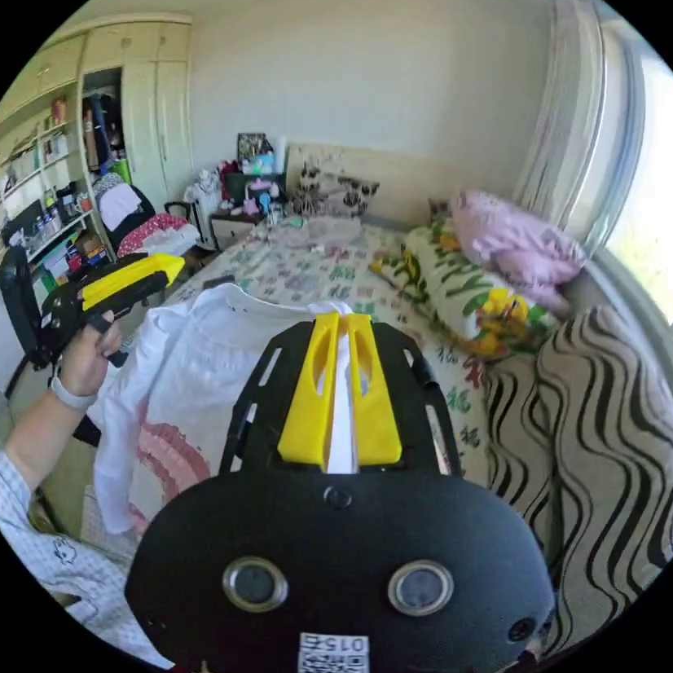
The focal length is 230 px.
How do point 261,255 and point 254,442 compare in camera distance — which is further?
point 261,255

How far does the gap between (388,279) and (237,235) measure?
4.099 ft

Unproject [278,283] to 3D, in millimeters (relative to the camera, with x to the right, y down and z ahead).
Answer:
(-272, -242, 1033)

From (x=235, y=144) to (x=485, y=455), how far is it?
2.731 metres

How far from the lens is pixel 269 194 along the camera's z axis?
1.526 m

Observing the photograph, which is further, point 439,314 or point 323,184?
point 323,184

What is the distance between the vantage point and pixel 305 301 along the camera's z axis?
0.948 metres

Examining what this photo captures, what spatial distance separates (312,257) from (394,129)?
1.115 metres

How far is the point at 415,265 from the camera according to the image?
1.028 meters

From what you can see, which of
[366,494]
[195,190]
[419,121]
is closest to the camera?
[366,494]

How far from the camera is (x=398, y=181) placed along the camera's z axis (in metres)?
1.381

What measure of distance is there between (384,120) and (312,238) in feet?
3.351

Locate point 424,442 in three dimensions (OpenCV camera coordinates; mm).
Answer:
(26, 32, 62)

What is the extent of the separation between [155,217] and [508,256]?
2062mm

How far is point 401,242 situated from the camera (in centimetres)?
141.4

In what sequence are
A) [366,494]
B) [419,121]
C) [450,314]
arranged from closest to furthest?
[366,494]
[450,314]
[419,121]

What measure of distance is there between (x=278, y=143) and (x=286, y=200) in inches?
20.91

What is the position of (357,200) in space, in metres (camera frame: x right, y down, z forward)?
(0.144, -0.942, 1.434)

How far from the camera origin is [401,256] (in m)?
1.269

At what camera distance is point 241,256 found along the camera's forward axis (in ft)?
3.892

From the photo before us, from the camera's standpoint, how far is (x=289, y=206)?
1536 mm

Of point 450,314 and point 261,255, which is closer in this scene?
point 450,314

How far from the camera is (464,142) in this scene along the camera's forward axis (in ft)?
3.378
